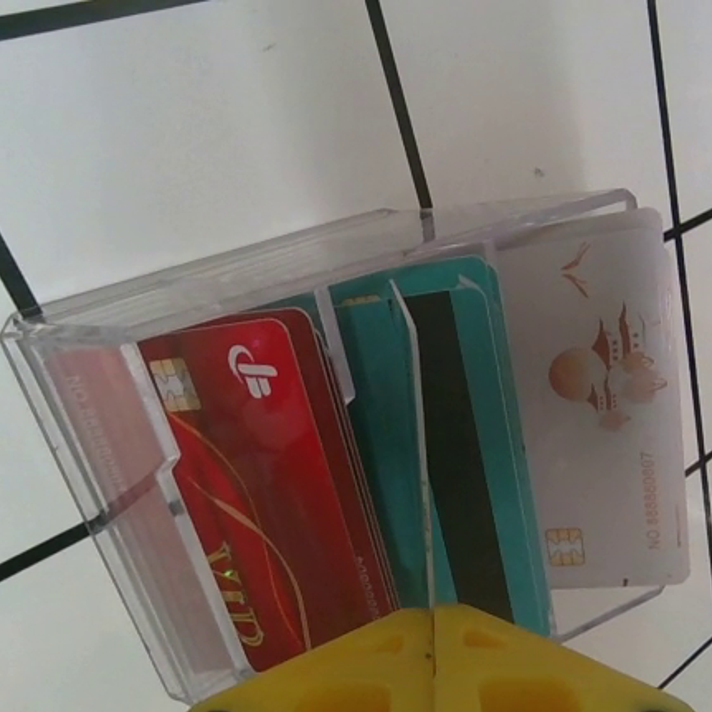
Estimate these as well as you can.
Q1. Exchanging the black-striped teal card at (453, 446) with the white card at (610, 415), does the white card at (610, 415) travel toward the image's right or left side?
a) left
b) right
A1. a) left

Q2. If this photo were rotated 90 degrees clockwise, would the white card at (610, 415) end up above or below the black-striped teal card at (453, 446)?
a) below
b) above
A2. a) below

